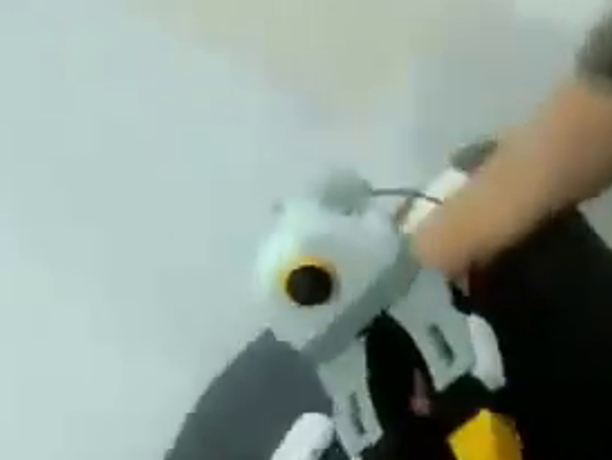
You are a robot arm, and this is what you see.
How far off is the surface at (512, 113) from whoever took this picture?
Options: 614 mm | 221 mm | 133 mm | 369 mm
614 mm
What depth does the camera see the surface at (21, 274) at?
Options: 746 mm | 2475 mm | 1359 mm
746 mm
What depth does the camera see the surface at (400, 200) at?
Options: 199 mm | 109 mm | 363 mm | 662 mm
662 mm
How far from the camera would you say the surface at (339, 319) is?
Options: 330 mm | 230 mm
230 mm
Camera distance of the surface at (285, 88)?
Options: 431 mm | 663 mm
663 mm
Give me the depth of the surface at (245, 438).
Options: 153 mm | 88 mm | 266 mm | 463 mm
463 mm
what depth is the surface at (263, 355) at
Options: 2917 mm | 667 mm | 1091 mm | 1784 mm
667 mm
